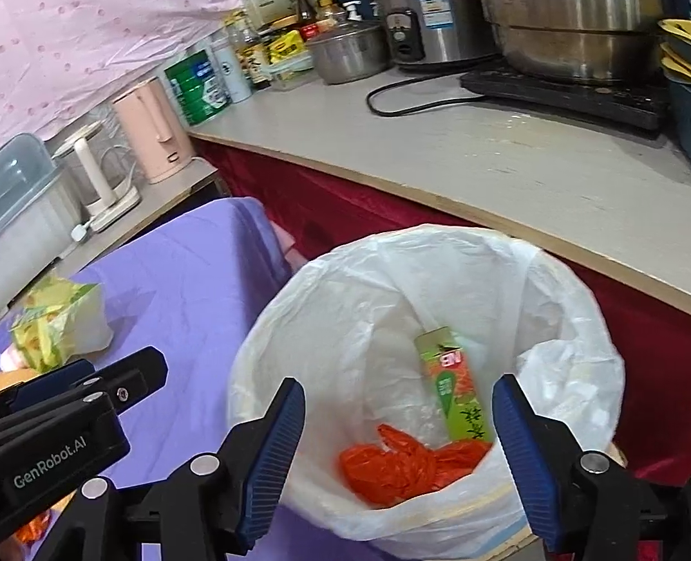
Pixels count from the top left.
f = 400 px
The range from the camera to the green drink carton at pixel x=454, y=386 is 0.391 m.
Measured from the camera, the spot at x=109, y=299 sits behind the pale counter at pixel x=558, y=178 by 0.165 m.
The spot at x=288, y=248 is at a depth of 0.664 m.
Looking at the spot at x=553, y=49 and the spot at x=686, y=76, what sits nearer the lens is the spot at x=686, y=76.
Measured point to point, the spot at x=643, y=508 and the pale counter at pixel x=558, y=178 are 0.333 m apart.
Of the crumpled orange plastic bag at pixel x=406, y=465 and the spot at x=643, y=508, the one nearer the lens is the spot at x=643, y=508.
